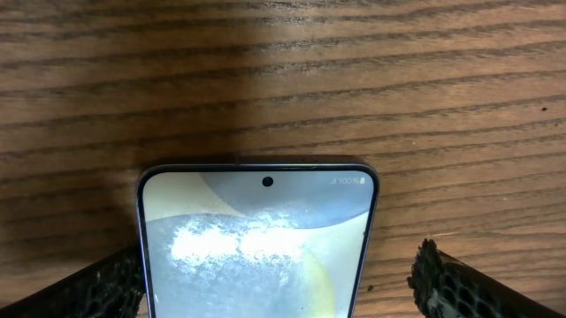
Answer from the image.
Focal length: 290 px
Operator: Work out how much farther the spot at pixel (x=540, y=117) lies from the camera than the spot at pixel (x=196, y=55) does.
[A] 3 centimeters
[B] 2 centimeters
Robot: [A]
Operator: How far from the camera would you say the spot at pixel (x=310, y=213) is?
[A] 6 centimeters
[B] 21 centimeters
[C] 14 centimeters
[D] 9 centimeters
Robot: [D]
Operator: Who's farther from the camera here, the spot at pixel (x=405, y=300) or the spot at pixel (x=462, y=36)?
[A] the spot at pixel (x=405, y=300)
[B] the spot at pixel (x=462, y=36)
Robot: [A]
